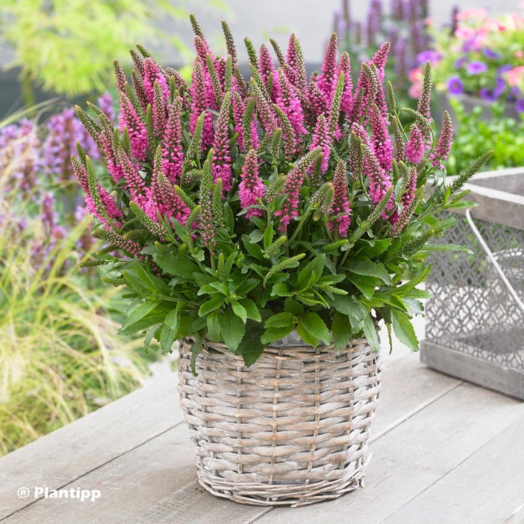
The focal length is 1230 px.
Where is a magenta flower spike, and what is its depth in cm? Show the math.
Pixel: (222, 147)
Opposite edges: (223, 190), (227, 92)
Size in pixels = √((227 − 223)² + (190 − 92)²) = 98 px
Real size ≈ 10.1 cm
Distance from the camera = focal length × real size ÷ size in pixels = 1230 × 10.1 ÷ 98 = 126.8 cm
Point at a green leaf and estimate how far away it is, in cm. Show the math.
Pixel: (405, 330)
Opposite edges: (394, 309), (415, 350)
Size in pixels = √((415 − 394)² + (350 − 309)²) = 46 px
Real size ≈ 5.1 cm
Distance from the camera = focal length × real size ÷ size in pixels = 1230 × 5.1 ÷ 46 = 136.4 cm
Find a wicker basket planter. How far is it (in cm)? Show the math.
Pixel: (281, 420)
Opposite edges: (188, 423), (373, 415)
Size in pixels = √((373 − 188)² + (423 − 415)²) = 185 px
Real size ≈ 20.8 cm
Distance from the camera = focal length × real size ÷ size in pixels = 1230 × 20.8 ÷ 185 = 138.3 cm
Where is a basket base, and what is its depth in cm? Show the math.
Pixel: (285, 491)
Opposite edges: (201, 486), (362, 486)
Size in pixels = 362 − 201 = 161 px
Real size ≈ 18.4 cm
Distance from the camera = focal length × real size ÷ size in pixels = 1230 × 18.4 ÷ 161 = 140.6 cm
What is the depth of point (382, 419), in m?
1.646
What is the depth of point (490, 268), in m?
1.707
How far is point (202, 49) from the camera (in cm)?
134.3
